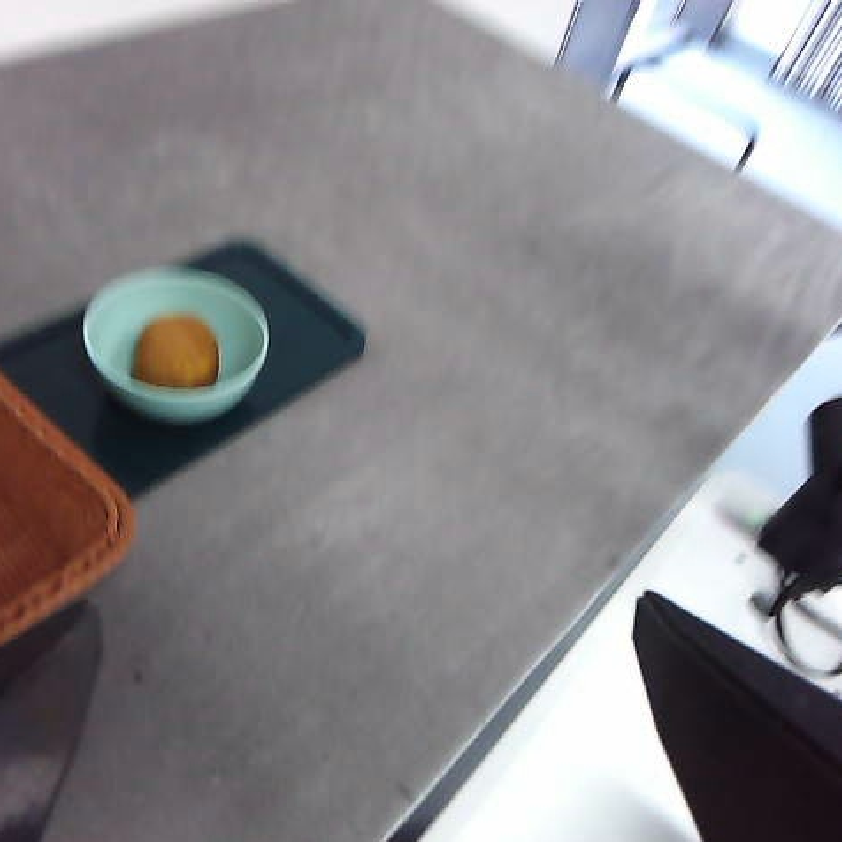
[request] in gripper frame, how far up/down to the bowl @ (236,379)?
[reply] It's 8.8 centimetres down.
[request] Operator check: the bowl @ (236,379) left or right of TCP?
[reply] Left!
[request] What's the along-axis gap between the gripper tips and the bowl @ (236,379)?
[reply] Still 41.0 centimetres.
